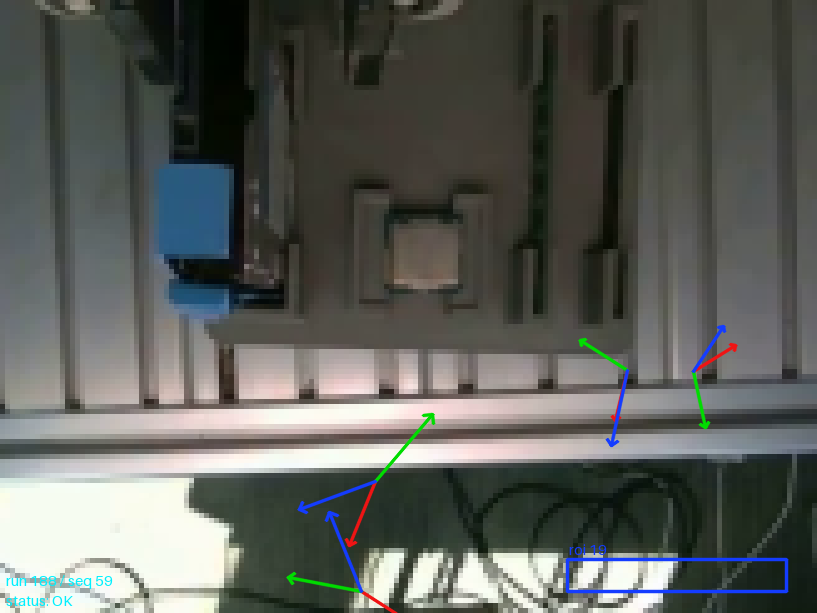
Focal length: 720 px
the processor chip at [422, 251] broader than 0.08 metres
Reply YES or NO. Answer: NO
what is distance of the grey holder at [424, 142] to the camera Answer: roughly 0.345 metres
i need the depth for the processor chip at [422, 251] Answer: roughly 0.337 metres
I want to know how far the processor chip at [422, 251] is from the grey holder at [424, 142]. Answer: roughly 0.054 metres
